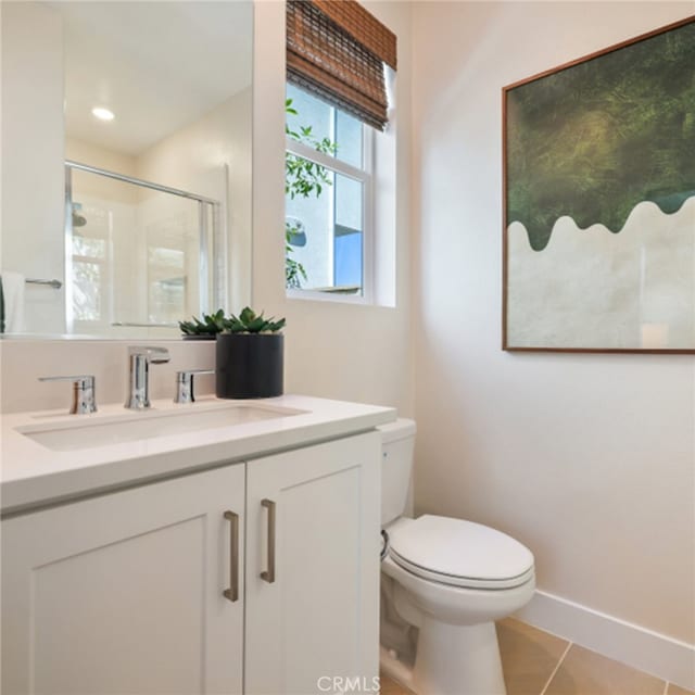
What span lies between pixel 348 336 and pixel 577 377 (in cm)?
83

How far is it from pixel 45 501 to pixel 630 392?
1588 millimetres

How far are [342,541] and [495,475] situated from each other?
1.05 m

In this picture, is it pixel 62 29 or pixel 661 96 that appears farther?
pixel 661 96

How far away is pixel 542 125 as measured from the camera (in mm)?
1608

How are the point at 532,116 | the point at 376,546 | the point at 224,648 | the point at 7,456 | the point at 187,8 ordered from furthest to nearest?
the point at 532,116 > the point at 187,8 > the point at 376,546 > the point at 224,648 > the point at 7,456

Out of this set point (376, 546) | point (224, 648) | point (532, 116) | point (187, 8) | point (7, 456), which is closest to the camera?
point (7, 456)

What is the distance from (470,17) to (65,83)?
157 cm

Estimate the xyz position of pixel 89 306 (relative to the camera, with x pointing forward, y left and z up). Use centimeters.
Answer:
(108, 63, 10)

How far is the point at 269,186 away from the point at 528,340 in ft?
3.53

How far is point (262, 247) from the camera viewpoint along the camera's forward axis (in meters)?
1.39

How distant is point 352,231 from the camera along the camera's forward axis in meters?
1.95

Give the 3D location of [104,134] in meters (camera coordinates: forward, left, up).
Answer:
(1.10, 0.61, 0.54)

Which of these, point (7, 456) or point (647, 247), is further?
point (647, 247)

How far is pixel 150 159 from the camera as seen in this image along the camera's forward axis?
119 cm

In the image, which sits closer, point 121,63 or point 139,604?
point 139,604

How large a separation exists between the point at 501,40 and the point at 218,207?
1.31m

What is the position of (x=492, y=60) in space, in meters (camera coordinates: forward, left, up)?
(1.74, -0.57, 1.14)

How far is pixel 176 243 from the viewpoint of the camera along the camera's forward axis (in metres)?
1.25

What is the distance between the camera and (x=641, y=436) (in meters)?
1.43

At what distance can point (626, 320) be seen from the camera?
144 cm

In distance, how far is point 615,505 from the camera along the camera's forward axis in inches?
58.4

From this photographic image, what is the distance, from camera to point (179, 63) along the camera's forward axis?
4.20 feet
